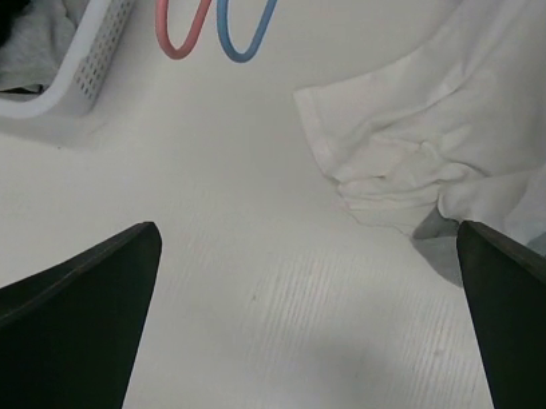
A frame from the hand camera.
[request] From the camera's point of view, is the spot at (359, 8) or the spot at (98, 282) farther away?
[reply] The spot at (359, 8)
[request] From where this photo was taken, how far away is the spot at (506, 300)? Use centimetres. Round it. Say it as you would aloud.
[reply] Eleven centimetres
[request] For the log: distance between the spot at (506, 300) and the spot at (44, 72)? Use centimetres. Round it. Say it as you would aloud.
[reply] Forty-seven centimetres
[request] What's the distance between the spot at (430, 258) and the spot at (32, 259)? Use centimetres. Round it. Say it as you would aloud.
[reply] Thirty-six centimetres
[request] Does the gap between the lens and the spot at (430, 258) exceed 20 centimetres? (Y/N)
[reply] Y
